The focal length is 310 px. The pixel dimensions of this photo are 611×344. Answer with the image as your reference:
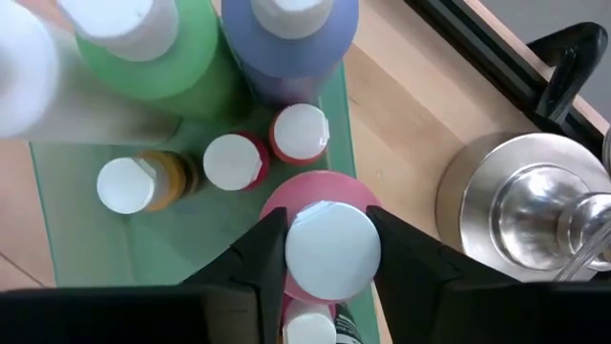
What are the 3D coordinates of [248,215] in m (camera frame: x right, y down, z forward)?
(-0.044, 0.036, 0.247)

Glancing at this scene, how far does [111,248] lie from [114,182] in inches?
5.13

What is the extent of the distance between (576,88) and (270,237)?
0.263 meters

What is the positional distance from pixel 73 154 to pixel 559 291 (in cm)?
28.7

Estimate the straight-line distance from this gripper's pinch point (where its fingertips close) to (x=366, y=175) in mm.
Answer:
150

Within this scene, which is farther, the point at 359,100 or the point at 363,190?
the point at 359,100

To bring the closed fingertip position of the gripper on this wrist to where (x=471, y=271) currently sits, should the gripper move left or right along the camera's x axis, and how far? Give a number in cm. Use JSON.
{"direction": "right", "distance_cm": 2.4}

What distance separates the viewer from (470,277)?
0.061 meters

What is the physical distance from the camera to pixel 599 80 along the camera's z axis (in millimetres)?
238

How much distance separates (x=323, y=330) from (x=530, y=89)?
0.781 feet

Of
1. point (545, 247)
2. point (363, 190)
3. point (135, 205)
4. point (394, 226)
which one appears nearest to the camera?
point (394, 226)

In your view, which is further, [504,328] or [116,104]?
[116,104]

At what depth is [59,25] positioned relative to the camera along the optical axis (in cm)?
22.9

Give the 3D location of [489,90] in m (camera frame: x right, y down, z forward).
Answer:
(0.154, -0.066, 0.255)

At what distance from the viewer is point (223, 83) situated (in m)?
0.137

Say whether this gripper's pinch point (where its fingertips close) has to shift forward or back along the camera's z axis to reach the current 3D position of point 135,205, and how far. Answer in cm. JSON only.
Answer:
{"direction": "forward", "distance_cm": 3.5}

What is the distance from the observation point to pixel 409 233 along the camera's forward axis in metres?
0.083

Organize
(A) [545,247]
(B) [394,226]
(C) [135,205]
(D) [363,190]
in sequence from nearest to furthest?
1. (B) [394,226]
2. (D) [363,190]
3. (C) [135,205]
4. (A) [545,247]

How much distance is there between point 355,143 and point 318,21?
0.539 ft

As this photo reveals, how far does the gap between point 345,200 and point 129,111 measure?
0.124 meters

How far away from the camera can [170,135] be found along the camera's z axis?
23.5 cm

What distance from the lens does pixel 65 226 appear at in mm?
238

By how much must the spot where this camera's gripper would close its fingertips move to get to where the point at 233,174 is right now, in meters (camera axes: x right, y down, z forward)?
(-0.044, -0.016, 0.036)

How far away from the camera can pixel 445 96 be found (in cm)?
25.3

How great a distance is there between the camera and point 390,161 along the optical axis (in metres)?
0.253

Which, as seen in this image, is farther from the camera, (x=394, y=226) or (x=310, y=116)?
(x=310, y=116)

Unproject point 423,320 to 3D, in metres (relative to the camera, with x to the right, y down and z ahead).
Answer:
(0.027, 0.033, 0.068)
